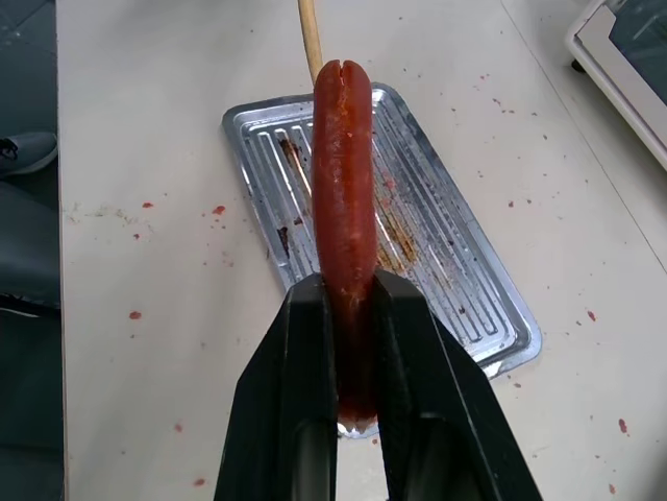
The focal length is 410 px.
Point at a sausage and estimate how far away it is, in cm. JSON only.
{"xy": [344, 213], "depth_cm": 9.1}
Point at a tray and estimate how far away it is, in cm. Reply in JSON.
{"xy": [434, 244], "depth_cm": 27.3}
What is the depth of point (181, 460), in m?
0.203
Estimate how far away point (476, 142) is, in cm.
32.5
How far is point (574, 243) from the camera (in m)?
0.301
